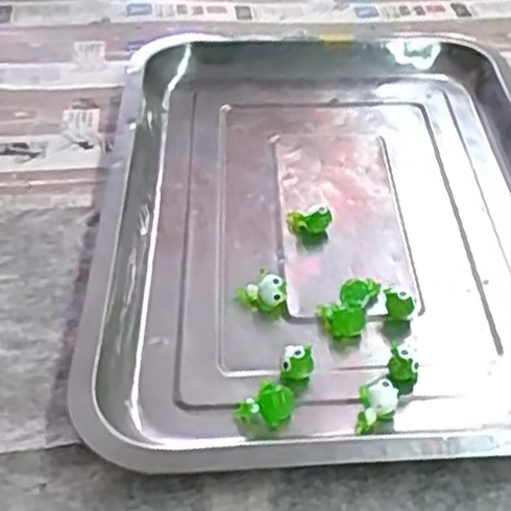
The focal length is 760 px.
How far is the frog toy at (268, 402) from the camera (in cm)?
33.8
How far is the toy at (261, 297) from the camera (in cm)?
38.7
